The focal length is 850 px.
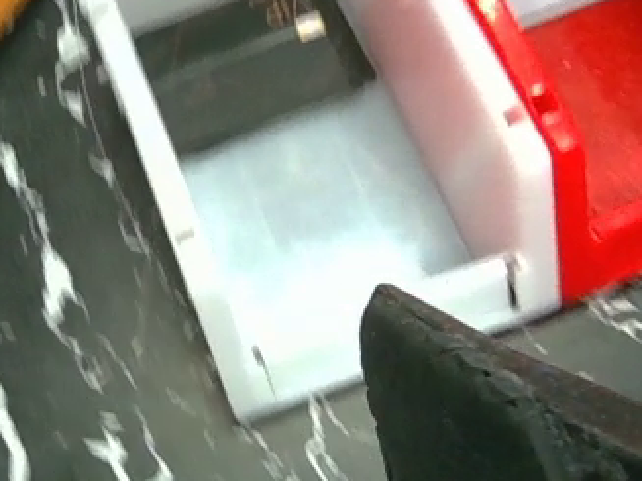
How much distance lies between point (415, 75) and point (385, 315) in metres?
0.206

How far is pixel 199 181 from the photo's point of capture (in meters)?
0.355

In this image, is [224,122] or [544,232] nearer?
[544,232]

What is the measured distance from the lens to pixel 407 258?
0.355 meters

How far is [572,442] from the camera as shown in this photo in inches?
3.58

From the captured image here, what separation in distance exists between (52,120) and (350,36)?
13.4 cm

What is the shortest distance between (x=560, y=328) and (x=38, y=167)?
219 mm

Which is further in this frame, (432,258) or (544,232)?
(432,258)

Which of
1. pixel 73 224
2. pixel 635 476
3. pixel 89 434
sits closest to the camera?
pixel 635 476

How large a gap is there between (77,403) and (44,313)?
3.9 cm

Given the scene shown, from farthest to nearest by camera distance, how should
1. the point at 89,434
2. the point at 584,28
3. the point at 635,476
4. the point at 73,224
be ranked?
the point at 584,28
the point at 73,224
the point at 89,434
the point at 635,476

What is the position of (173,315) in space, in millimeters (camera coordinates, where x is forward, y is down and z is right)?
(340, 30, -59)

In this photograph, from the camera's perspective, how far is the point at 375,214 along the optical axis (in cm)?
35.8

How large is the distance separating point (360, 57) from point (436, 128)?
5.5cm

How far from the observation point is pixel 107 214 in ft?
1.142

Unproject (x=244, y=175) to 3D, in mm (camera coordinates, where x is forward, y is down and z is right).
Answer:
(358, -27, -33)

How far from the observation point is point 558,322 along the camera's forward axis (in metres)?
0.356

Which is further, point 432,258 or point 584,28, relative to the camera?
point 584,28

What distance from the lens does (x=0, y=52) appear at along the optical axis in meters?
0.363

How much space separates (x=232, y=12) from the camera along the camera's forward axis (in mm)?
364

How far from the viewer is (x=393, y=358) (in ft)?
0.459

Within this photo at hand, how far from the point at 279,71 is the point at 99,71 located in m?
0.080

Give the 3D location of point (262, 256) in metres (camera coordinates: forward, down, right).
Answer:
(0.349, 0.006, -0.025)
